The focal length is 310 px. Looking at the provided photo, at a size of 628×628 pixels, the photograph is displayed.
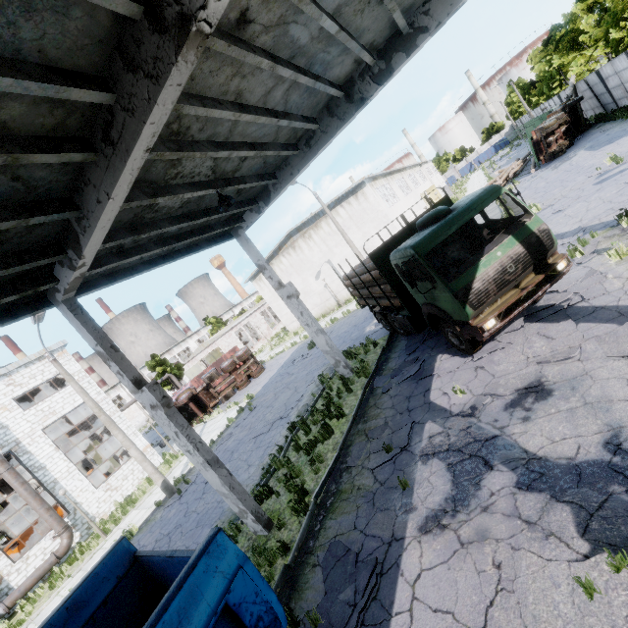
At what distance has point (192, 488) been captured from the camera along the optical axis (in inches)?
571

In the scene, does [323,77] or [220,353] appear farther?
[220,353]

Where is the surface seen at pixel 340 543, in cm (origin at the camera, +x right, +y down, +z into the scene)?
(51, 451, 618)

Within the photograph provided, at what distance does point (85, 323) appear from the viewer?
7.43 m

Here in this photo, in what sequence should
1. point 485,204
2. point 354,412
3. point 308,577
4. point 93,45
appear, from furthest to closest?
1. point 354,412
2. point 485,204
3. point 308,577
4. point 93,45

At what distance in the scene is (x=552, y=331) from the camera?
7512 millimetres

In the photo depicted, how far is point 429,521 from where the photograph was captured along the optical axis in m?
5.46

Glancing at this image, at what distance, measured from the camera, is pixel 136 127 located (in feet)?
14.3

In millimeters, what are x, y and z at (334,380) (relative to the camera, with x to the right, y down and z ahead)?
(937, 3085, 14625)

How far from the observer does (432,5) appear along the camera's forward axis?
770 centimetres

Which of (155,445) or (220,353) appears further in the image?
(220,353)

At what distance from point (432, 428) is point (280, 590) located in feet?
15.1

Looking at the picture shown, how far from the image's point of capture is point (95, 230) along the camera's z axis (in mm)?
5688

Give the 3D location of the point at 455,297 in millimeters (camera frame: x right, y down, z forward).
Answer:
(3320, -379, 7352)

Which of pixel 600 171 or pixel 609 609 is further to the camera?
pixel 600 171

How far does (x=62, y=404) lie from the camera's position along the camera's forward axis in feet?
68.7

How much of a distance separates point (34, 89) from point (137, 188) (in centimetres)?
320

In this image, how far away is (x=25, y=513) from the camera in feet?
97.3

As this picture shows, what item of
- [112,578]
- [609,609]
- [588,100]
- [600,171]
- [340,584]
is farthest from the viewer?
[588,100]

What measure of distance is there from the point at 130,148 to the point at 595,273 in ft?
36.0

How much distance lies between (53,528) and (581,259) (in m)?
27.5

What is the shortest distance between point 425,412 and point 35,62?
931 cm

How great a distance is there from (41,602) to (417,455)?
19448 millimetres
